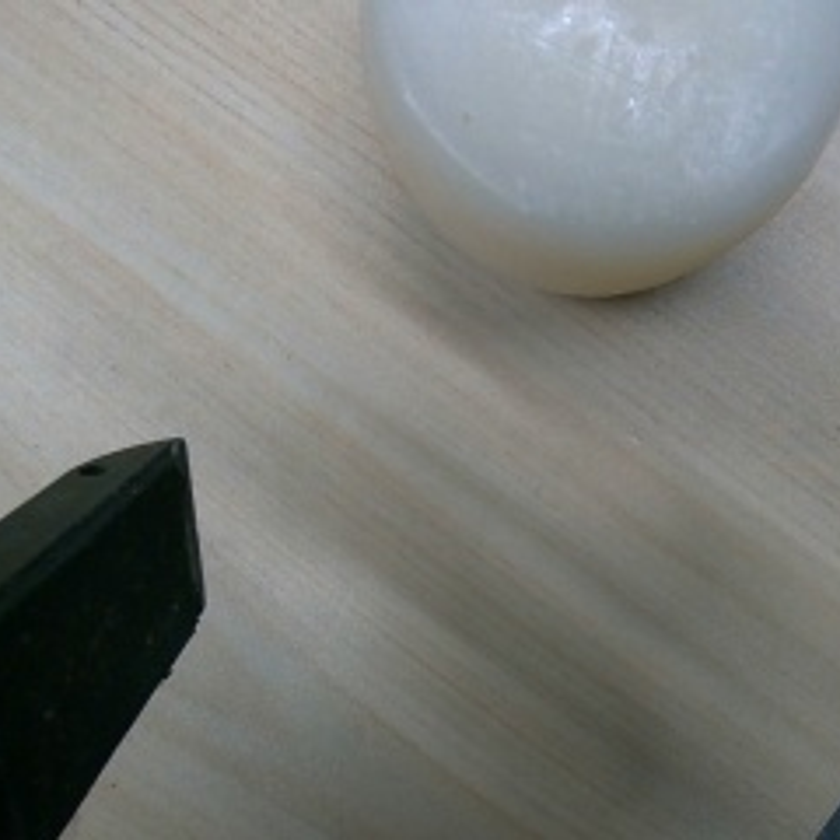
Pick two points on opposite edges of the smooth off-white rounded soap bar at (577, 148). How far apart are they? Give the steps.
Physical span ≈ 5.6 cm
Opposite edges: (390, 148), (820, 148)
Apparent span = 820 − 390 = 430 px
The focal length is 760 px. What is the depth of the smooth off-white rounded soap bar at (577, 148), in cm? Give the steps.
Depth = focal length × physical span / apparent span = 760 × 5.6 / 430 = 9.9 cm
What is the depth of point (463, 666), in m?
0.13
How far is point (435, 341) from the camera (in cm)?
13.1
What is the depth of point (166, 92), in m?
0.13
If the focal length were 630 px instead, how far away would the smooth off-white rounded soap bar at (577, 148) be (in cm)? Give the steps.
Depth = focal length × physical span / apparent span = 630 × 5.6 / 430 = 8.2 cm
